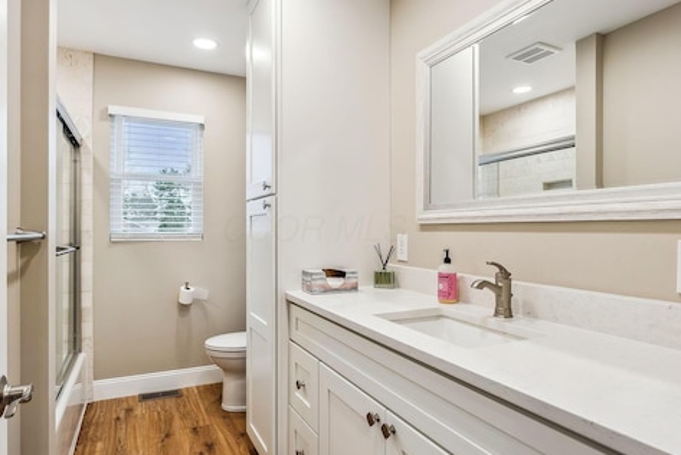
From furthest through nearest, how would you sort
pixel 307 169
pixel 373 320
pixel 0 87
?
1. pixel 307 169
2. pixel 373 320
3. pixel 0 87

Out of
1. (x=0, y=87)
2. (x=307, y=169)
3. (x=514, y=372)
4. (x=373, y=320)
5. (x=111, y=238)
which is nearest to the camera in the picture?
(x=0, y=87)

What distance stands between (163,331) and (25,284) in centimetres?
179

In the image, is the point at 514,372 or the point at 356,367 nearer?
the point at 514,372

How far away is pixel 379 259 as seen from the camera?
2030 mm

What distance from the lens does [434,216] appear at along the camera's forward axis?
176cm

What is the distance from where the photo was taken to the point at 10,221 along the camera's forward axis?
111 centimetres

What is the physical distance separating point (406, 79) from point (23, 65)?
5.06 ft

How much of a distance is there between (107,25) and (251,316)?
1972 mm

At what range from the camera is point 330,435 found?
1.41 metres

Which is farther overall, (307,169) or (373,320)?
(307,169)

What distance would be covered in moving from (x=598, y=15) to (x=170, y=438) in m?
2.67

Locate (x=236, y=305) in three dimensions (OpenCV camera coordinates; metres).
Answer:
(-0.83, 0.62, 3.11)

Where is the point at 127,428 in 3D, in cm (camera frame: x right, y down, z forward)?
(-127, 119, 228)

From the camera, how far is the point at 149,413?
2.47 meters

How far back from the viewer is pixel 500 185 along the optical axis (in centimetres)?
151

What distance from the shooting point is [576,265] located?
1237 mm

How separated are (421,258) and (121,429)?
2.01 m

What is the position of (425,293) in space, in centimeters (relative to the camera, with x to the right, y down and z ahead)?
(37, 29, 179)

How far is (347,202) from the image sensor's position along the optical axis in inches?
77.0

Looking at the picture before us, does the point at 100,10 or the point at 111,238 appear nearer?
the point at 100,10

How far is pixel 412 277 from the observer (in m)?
1.87

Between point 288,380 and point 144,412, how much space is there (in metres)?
1.35
